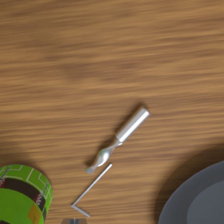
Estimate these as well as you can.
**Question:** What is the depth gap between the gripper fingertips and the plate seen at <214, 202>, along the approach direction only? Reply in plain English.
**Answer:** The plate seen at <214, 202> is 115 mm ahead.

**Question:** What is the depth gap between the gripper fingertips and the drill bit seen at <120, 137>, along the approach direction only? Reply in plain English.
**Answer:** The drill bit seen at <120, 137> is 109 mm ahead.

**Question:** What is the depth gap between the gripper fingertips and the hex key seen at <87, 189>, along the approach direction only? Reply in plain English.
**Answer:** The hex key seen at <87, 189> is 119 mm ahead.

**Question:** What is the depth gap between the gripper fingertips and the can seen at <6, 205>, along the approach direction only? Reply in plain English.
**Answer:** The can seen at <6, 205> is 63 mm ahead.

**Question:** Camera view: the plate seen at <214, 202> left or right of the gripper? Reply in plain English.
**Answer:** right

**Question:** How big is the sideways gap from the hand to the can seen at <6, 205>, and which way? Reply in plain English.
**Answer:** Estimate: 65 mm left.

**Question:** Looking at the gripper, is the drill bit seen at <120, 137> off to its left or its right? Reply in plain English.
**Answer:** That's right.

